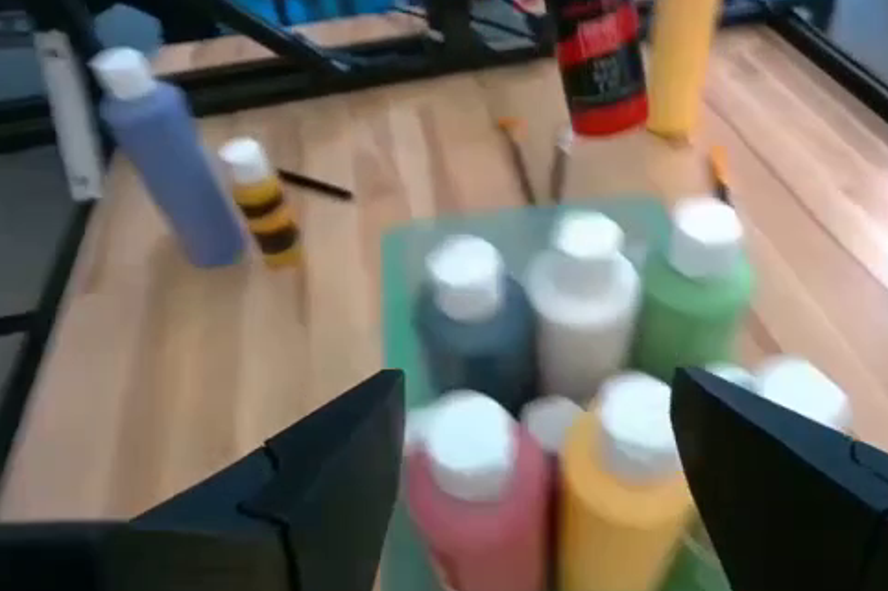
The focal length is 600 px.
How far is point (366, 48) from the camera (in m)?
0.670
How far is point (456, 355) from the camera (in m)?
0.241
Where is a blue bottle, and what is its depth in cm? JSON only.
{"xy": [148, 117], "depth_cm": 37.9}
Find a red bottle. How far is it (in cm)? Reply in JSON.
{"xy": [475, 473], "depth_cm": 17.7}
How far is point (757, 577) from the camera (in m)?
0.081
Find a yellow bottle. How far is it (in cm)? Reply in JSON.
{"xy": [685, 6], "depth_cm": 47.4}
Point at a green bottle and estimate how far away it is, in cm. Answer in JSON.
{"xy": [696, 276], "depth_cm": 24.8}
